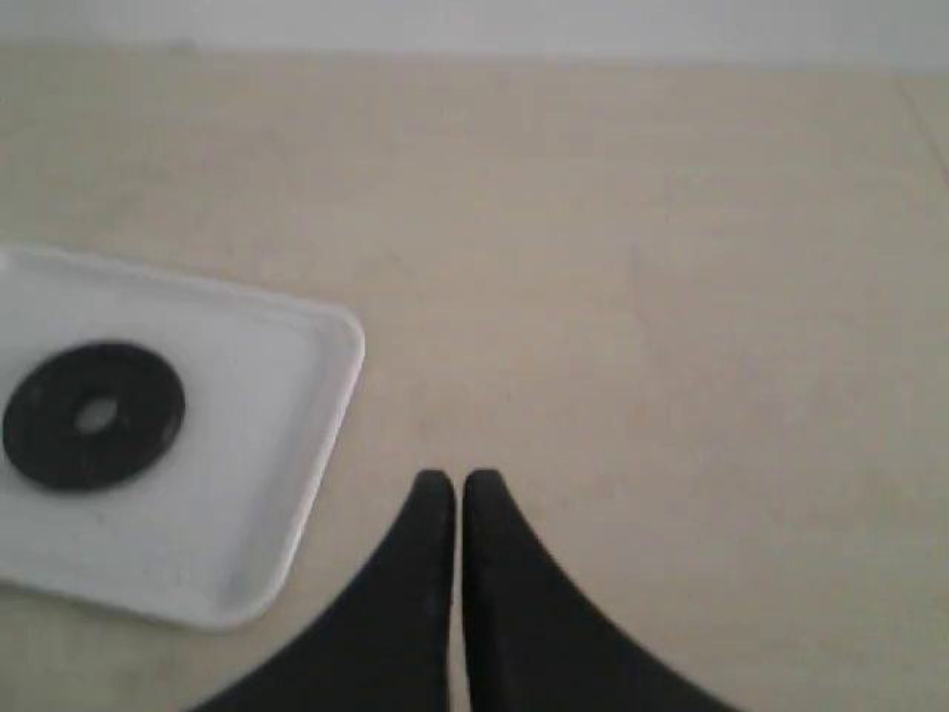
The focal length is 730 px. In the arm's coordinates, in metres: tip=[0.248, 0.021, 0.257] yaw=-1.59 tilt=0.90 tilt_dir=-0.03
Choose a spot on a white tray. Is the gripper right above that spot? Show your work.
White tray: pixel (193, 542)
Spot straight below the gripper: (454, 682)
Error right in the image ≈ -0.132 m
Error up in the image ≈ 0.063 m
Image right, in the arm's axes = (cos(yaw), sin(yaw)) = (cos(-1.59), sin(-1.59)) = (-0.019, -1.000)
Image up, in the arm's axes = (-sin(yaw), cos(yaw)) = (1.000, -0.019)
Move = error right · image right + error up · image up = -0.132 · (-0.019, -1.000) + 0.063 · (1.000, -0.019) = (0.066, 0.131) m
New position = tip + move = (0.248, 0.021) + (0.066, 0.131) = (0.314, 0.152) m
Distance to move = √(0.066² + 0.131²) = 0.147 m
Lined up (within 0.02 m)? 0.147 ≥ 0.02, so no
